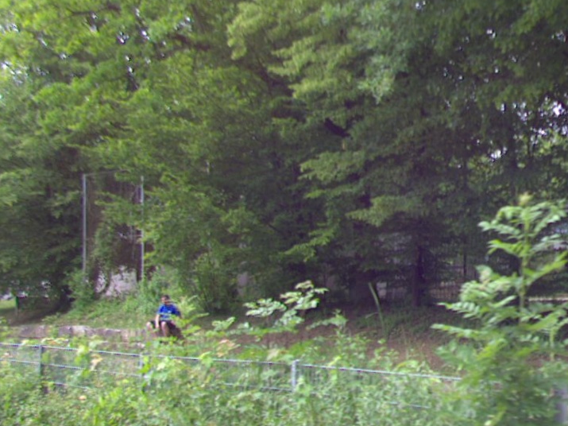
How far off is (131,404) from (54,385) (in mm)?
2839

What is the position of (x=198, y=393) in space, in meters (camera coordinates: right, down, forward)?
(-0.71, 1.50, 7.01)

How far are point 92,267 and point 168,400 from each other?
21208 millimetres

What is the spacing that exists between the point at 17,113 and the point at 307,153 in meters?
16.2

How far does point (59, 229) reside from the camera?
30279mm

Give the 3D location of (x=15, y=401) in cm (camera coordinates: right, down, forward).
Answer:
(-300, 214, 983)

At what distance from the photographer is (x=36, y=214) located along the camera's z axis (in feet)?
100

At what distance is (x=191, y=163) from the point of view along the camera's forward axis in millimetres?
17957

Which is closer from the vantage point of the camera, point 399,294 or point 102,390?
point 102,390

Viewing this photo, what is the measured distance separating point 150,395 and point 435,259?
11.4 m

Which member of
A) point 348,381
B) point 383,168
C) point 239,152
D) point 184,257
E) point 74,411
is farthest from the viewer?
point 184,257

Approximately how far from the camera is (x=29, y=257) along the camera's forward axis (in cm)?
2874

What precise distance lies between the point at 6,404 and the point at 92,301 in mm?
17673

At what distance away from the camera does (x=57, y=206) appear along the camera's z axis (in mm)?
27161

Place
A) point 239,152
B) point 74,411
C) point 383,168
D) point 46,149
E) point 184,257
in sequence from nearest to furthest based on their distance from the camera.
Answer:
point 74,411
point 383,168
point 239,152
point 184,257
point 46,149

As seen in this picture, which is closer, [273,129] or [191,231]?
[273,129]

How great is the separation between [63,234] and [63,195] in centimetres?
398

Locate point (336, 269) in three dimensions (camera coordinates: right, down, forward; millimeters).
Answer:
(1353, 1405, 20246)

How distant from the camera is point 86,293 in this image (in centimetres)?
2718

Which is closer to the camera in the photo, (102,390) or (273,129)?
(102,390)

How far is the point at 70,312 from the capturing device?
27967mm

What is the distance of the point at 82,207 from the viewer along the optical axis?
29.1 metres

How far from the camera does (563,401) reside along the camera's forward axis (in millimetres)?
9741
